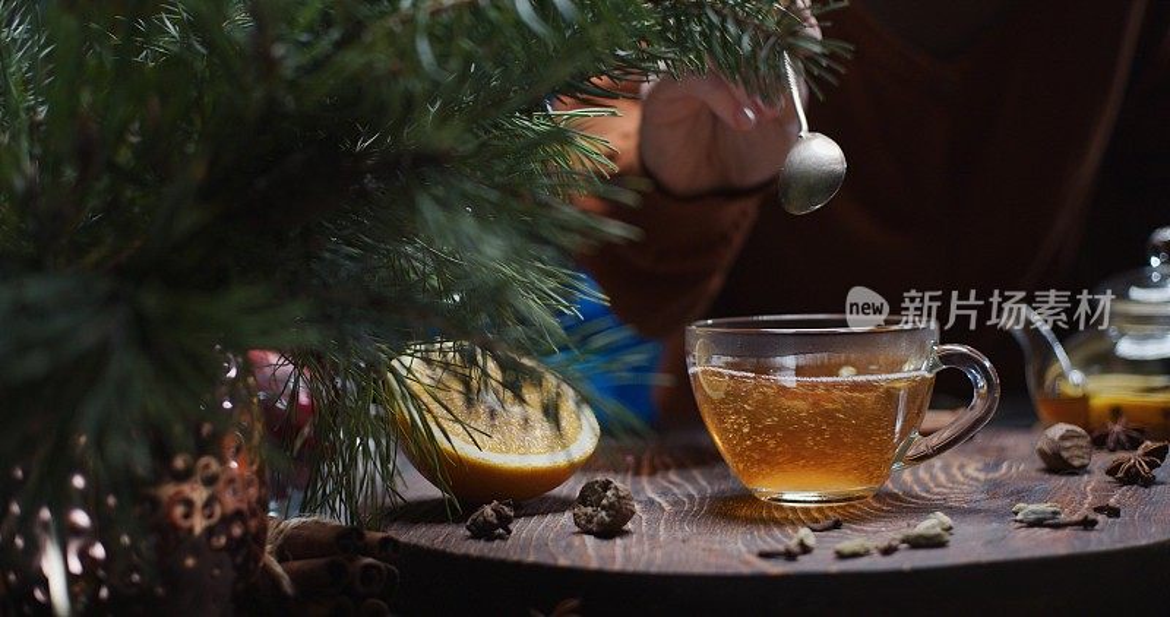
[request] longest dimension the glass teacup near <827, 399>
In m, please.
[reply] 0.120
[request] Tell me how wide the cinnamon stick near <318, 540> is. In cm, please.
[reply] 1.3
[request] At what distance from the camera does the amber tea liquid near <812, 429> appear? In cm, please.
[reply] 71.1
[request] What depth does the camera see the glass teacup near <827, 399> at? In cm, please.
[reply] 70.9
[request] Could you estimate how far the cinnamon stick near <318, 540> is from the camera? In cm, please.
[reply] 63.3
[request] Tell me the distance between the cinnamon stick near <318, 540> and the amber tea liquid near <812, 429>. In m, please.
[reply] 0.202
